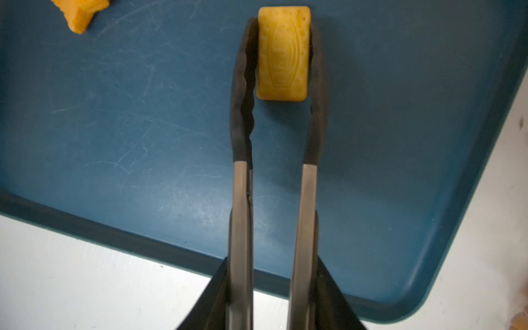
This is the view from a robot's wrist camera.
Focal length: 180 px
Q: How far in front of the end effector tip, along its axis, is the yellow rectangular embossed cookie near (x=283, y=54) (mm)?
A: 74
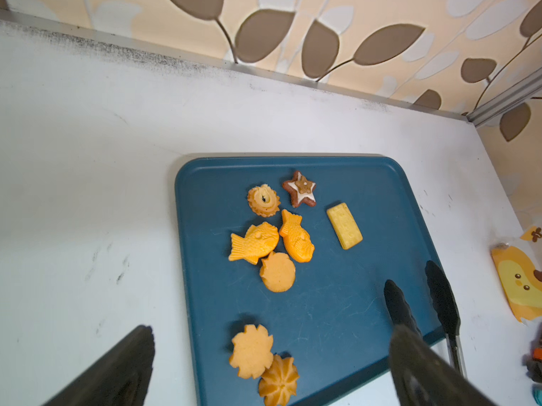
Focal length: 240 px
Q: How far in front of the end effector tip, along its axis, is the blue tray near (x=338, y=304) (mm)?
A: 144
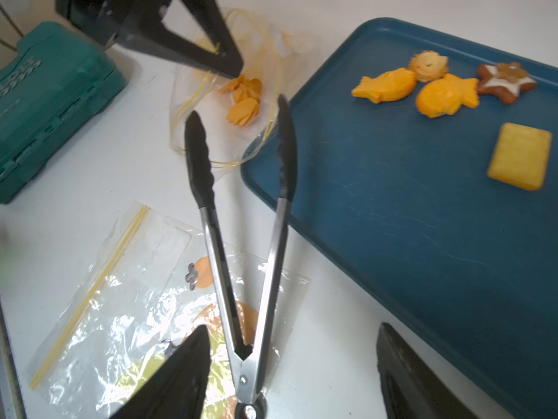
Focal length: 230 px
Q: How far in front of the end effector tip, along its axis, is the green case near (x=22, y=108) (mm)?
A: 266
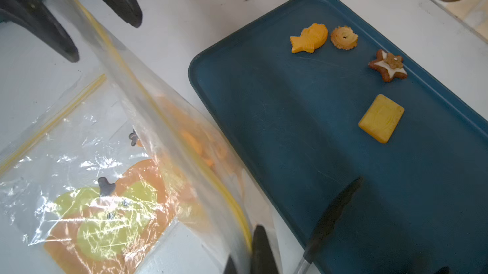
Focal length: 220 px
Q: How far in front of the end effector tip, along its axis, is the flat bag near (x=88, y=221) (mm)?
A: 101
